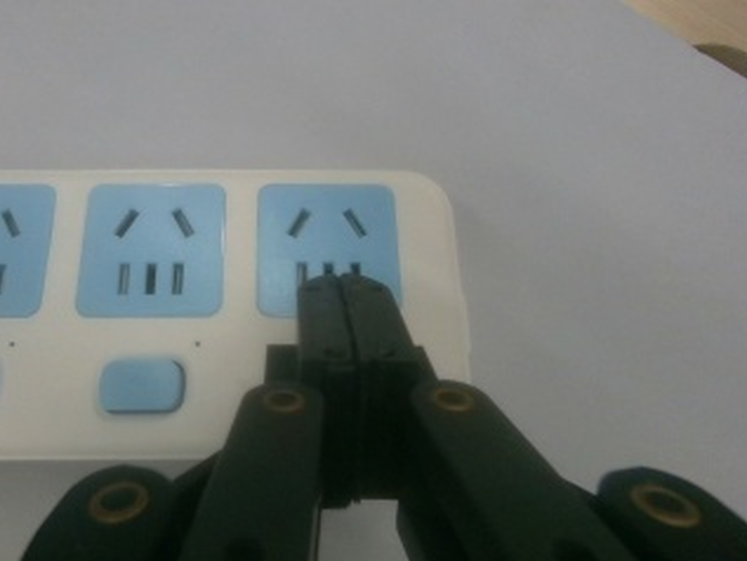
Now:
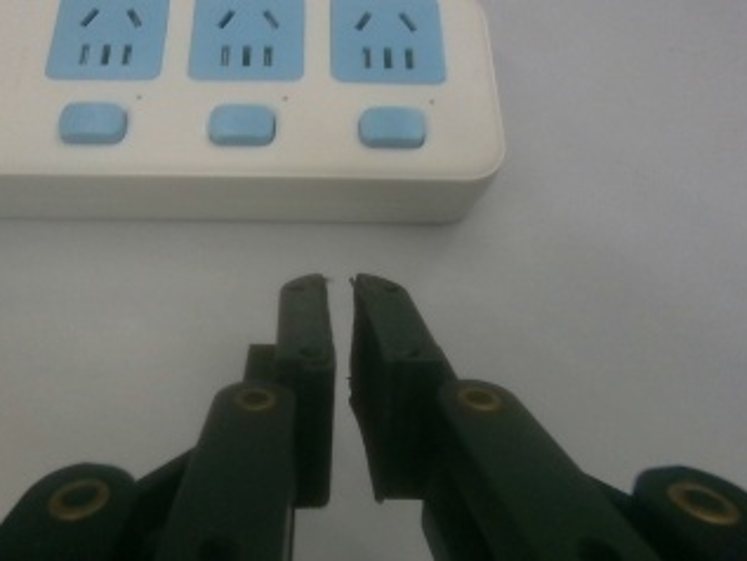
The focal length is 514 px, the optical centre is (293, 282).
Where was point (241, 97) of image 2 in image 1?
[141, 342]
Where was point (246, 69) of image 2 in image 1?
[149, 299]
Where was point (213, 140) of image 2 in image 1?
[103, 407]
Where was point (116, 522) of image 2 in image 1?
on the gripper
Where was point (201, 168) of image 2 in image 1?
[88, 449]
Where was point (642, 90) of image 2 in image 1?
[640, 260]
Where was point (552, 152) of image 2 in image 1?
[534, 347]
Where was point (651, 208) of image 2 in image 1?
[649, 423]
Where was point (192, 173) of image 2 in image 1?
[76, 456]
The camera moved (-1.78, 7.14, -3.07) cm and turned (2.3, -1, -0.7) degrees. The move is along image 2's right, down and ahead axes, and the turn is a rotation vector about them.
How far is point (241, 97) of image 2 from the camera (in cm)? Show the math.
In image 1: (141, 342)
Lens distortion: small
Without the rotation = (141, 342) rotated by (-2.3, 1, 0.7) degrees = (149, 361)
Parallax in y = 361 − 97 = 264 px
Pixels from centre = 361 − 282 = 79 px
Depth = (focal length × move down − pixels from centre × move ahead) / parallax = (514 × 7.14 − 79 × (-3.07)) / 264 = (3669.96 − (-242.53)) / 264 = 3912.49 / 264 = 14.8 cm
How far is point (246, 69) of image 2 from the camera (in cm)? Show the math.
In image 1: (149, 299)
Lens distortion: small
Without the rotation = (149, 299) rotated by (-2.3, 1, 0.7) degrees = (158, 318)
Parallax in y = 318 − 69 = 249 px
Pixels from centre = 318 − 282 = 36 px
Depth = (focal length × move down − pixels from centre × move ahead) / parallax = (514 × 7.14 − 36 × (-3.07)) / 249 = (3669.96 − (-110.52)) / 249 = 3780.48 / 249 = 15.2 cm
